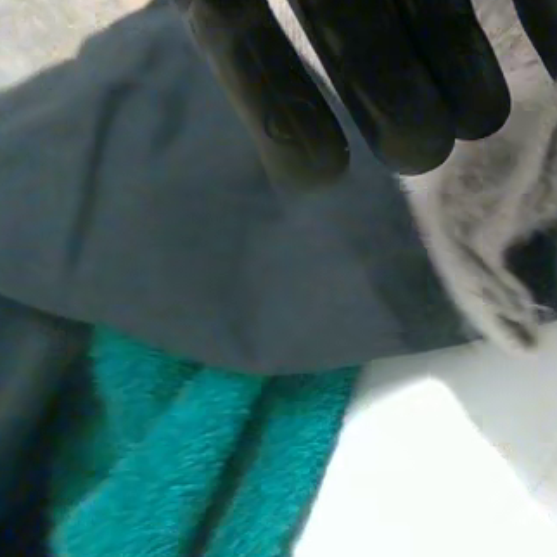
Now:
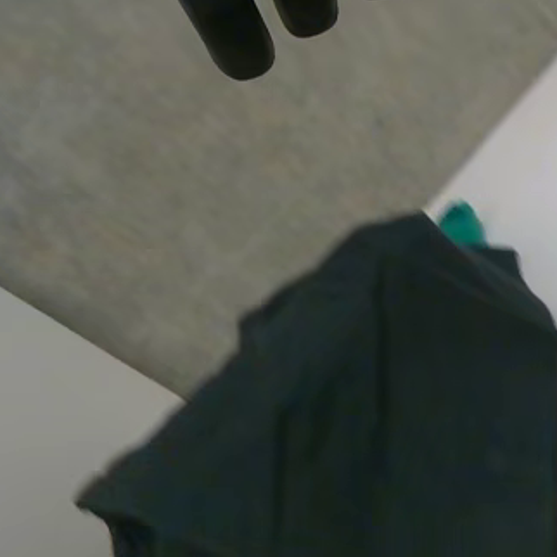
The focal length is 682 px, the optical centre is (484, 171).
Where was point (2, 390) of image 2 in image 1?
out of view
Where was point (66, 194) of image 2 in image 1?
out of view
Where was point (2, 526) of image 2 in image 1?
out of view
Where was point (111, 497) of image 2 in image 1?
out of view
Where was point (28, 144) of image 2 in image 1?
out of view
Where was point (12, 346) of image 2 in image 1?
out of view
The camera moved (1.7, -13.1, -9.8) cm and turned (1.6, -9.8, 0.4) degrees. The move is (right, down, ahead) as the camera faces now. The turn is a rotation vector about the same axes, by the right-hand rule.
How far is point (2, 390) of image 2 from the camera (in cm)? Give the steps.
Match in image 1: out of view, so can't triangulate
Estimated depth ≈ 59.2 cm
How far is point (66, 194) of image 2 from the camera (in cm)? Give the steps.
Match in image 1: out of view, so can't triangulate
Estimated depth ≈ 66.1 cm
